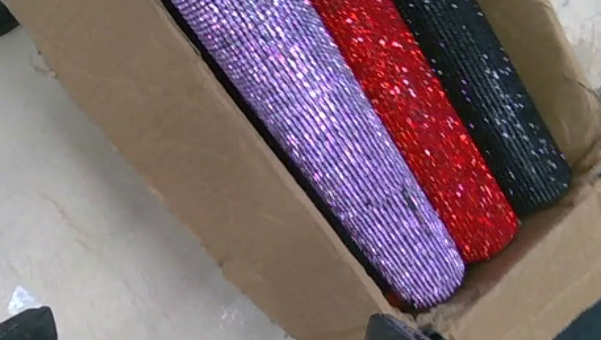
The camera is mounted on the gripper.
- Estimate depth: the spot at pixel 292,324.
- 0.27 metres.
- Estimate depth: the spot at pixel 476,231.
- 0.27 metres.
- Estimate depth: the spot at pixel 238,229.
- 0.24 metres.
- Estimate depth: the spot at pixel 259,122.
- 0.23 metres.
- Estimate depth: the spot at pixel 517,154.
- 0.28 metres.
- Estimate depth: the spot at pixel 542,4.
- 0.28 metres.
